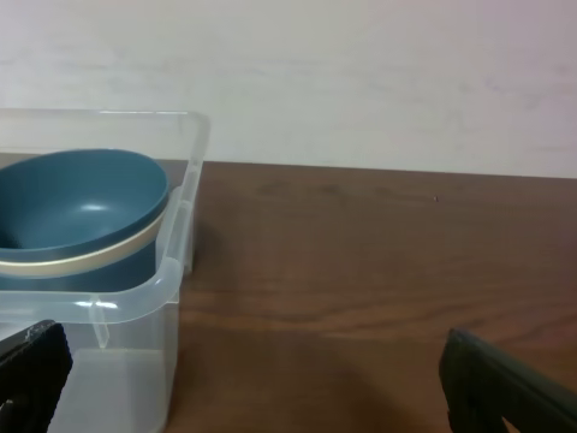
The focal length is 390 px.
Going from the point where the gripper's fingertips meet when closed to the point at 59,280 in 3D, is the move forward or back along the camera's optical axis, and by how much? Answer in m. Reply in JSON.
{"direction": "forward", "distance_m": 0.134}

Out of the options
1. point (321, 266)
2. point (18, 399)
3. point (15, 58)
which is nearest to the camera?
point (18, 399)

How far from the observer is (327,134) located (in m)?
0.59

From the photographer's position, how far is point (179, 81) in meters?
0.54

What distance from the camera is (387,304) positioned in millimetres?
365

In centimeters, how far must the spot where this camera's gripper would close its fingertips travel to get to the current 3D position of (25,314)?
9.3

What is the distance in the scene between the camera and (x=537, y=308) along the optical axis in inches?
14.76

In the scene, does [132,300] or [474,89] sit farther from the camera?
[474,89]

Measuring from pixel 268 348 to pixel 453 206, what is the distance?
13.51 inches

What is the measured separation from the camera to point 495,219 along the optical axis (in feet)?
1.67

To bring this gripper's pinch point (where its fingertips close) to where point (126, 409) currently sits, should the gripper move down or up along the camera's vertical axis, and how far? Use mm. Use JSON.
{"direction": "down", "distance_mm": 71}

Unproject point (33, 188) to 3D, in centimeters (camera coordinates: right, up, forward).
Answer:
(-22.6, 2.5, 32.3)

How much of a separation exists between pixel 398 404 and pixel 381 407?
13 mm

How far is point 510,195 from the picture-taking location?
1.874 ft

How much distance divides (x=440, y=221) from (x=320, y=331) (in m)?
0.25

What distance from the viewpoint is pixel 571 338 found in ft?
1.13

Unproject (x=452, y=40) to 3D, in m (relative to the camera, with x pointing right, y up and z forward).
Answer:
(0.208, 0.225, 0.517)

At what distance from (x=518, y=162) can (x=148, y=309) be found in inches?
24.36

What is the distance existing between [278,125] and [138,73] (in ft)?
0.70

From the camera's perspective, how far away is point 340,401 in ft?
0.91

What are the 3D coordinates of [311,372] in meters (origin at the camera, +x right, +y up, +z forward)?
(0.017, -0.116, 0.295)

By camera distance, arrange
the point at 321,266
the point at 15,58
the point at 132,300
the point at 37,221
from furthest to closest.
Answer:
1. the point at 15,58
2. the point at 321,266
3. the point at 37,221
4. the point at 132,300

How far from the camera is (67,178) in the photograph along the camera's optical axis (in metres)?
0.34

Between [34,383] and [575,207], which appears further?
[575,207]

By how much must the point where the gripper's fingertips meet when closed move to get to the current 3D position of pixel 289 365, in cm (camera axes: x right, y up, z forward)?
(1.0, -7.9, 20.5)

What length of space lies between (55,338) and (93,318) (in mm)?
52

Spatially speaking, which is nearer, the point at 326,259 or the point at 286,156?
the point at 326,259
